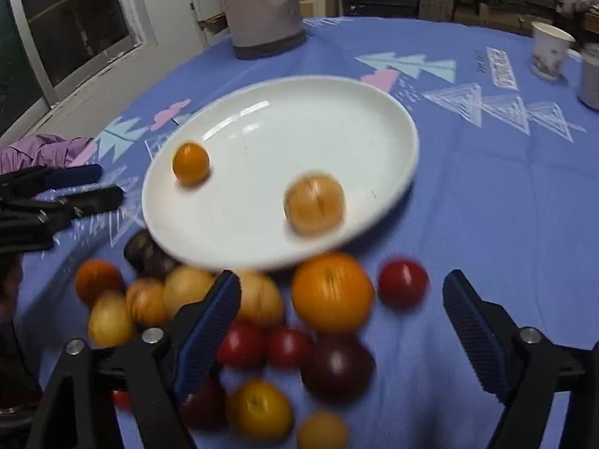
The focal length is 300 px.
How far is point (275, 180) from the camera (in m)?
0.264
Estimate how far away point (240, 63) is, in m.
0.529
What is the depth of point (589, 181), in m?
0.227
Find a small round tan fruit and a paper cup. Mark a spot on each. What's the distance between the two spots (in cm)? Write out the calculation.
Small round tan fruit: at (314, 204), depth ~ 19.7 cm
Paper cup: at (550, 52), depth ~ 34.6 cm
Difference across the image ~ 41.8 cm
Depth difference = 34.6 - 19.7 = 14.9 cm
Straight-line distance = sqrt(difference across the image**2 + depth difference**2) = sqrt(41.8**2 + 14.9**2) = 44.4 cm
